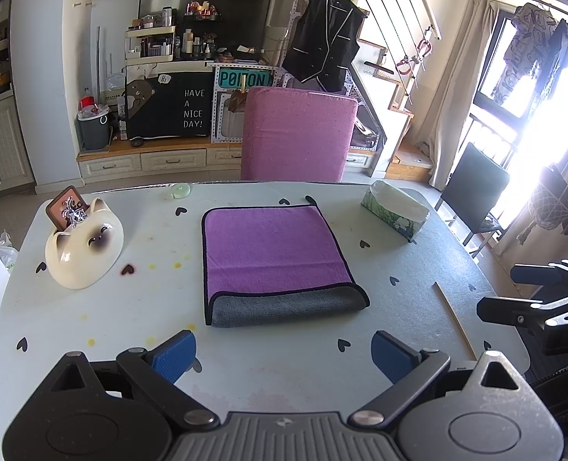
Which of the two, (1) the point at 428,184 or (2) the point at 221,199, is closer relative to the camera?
(2) the point at 221,199

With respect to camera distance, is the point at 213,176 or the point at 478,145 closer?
the point at 213,176

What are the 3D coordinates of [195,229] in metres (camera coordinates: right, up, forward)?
(-0.192, 0.005, 0.600)

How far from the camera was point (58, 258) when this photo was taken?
379 millimetres

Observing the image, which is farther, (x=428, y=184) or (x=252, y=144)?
(x=428, y=184)

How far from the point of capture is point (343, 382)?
1.328 feet

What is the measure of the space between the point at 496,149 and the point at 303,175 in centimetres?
192.5

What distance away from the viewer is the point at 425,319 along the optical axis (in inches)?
20.69

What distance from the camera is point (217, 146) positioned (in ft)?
6.432

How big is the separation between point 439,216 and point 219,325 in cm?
76.2

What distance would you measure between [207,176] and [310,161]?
744mm

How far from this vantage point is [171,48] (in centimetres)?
148.3

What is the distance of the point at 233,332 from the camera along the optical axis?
0.441 m

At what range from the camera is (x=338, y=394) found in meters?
0.388

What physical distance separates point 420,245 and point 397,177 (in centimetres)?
210.1

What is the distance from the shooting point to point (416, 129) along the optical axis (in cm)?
278.1

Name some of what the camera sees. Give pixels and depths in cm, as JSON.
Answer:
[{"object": "table", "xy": [73, 325], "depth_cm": 37.7}, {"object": "towel", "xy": [275, 256], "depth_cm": 57.9}, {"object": "cat-shaped holder", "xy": [85, 246], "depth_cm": 40.9}, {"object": "tissue pack", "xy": [395, 214], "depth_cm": 69.0}]

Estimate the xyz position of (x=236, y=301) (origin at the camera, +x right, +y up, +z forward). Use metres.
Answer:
(-0.080, -0.118, 0.466)
